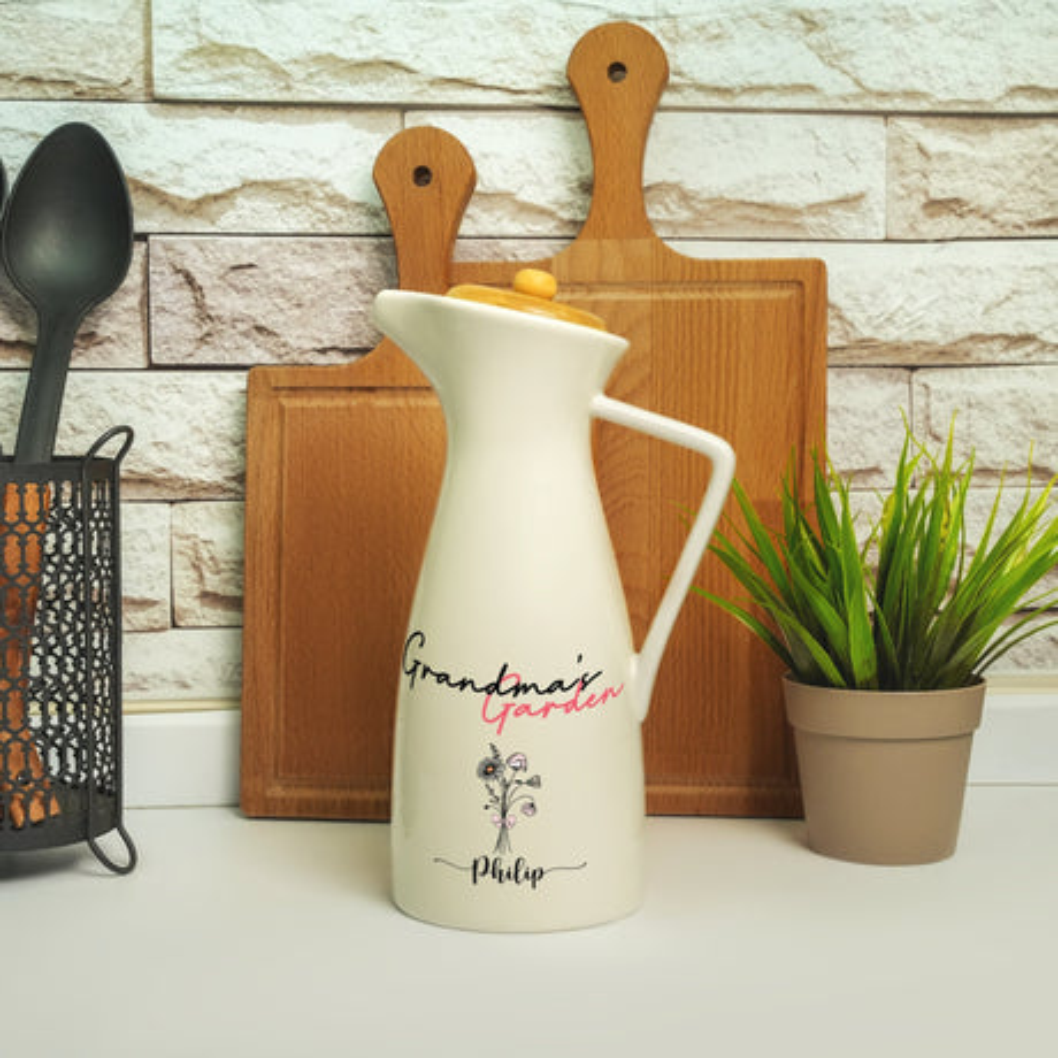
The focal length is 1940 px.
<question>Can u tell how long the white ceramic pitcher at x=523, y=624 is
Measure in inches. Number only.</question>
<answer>10.6</answer>
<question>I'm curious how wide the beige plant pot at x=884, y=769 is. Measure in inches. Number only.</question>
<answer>4.0</answer>
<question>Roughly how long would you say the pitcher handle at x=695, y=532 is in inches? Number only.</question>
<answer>5.0</answer>
